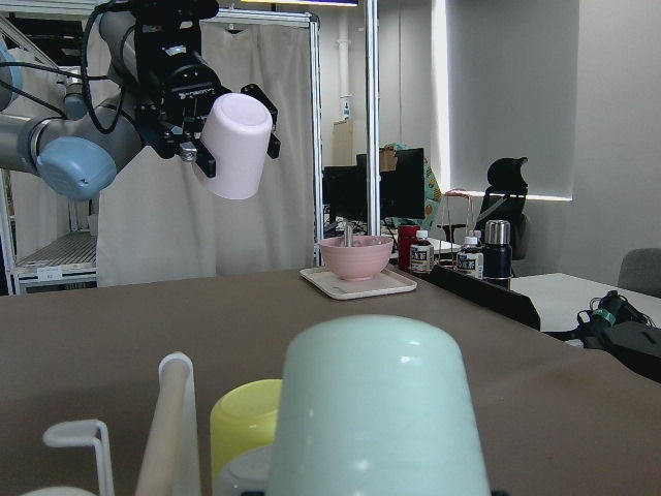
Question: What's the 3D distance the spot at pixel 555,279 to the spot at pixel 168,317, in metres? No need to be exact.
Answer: About 1.25 metres.

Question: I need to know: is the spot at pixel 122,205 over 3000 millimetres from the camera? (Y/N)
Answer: N.

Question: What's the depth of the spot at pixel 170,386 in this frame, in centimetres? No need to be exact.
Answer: About 26 centimetres.

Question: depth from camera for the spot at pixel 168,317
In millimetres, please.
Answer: About 956 millimetres.

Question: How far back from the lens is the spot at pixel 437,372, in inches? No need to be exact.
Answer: About 5 inches.

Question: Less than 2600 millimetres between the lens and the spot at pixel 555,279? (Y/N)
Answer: Y.

